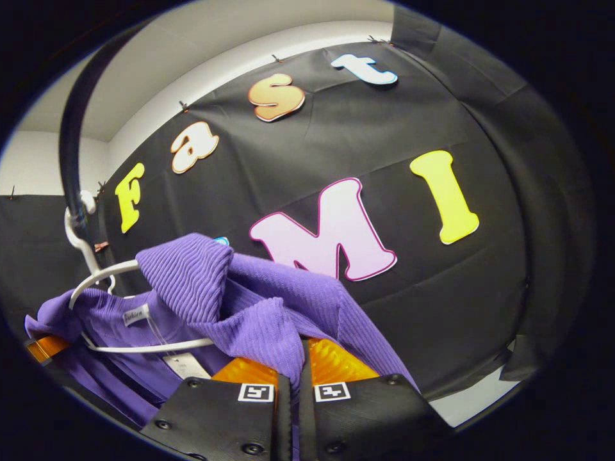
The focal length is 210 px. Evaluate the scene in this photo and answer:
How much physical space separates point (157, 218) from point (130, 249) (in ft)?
0.846

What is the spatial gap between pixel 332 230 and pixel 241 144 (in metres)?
0.436

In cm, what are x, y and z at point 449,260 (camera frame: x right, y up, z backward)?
(39.8, -9.2, -46.8)

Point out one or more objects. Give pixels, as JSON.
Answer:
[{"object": "hanger", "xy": [91, 263]}]

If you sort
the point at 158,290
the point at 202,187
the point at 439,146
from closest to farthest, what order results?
1. the point at 158,290
2. the point at 439,146
3. the point at 202,187

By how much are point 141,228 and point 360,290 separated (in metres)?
0.867

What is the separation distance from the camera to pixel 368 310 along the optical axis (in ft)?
1.644

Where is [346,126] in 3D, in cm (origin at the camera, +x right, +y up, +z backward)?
(12.8, 36.2, -55.1)

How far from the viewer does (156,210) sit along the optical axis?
2.107ft

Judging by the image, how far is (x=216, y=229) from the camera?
0.600m

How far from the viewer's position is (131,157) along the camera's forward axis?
0.707 meters

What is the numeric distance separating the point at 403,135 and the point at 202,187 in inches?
26.73

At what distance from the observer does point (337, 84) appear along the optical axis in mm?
563

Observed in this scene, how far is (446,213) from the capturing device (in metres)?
0.477

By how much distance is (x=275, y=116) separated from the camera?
0.591m

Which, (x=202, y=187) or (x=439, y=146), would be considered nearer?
(x=439, y=146)

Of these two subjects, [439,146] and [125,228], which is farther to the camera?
[125,228]

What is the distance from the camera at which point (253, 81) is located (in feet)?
2.031
